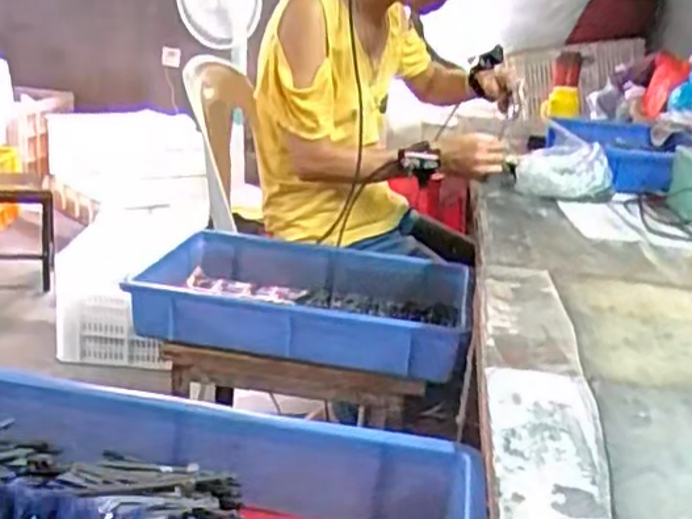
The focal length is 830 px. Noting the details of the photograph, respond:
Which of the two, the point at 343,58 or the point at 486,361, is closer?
the point at 486,361

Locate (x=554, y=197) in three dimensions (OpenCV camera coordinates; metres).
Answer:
(0.319, -0.094, 1.261)

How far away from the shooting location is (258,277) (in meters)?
1.28

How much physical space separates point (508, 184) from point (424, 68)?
1.151 ft

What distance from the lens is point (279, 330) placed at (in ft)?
3.29

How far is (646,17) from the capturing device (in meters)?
2.55

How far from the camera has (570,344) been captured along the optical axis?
0.70m

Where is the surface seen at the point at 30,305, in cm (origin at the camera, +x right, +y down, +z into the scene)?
(-86.9, 12.7, 228.4)

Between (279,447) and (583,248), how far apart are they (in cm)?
55.8

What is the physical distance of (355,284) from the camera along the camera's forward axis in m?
1.23

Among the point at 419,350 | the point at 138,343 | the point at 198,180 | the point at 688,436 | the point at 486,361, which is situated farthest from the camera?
the point at 198,180

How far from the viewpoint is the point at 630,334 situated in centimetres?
73.5

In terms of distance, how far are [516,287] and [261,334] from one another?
13.07 inches

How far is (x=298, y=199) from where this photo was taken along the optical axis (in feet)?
4.61

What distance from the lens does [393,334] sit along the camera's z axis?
978 millimetres

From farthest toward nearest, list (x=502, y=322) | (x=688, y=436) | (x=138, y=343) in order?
(x=138, y=343) > (x=502, y=322) > (x=688, y=436)

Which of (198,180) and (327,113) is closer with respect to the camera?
(327,113)

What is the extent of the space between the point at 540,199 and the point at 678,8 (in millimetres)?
1554

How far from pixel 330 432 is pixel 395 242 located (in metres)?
0.88

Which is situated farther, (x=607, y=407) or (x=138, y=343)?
(x=138, y=343)

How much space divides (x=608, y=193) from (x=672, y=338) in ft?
1.94

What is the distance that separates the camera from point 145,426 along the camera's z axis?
0.59 meters

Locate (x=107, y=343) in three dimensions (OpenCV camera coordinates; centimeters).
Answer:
(-57.8, 20.4, 200.0)
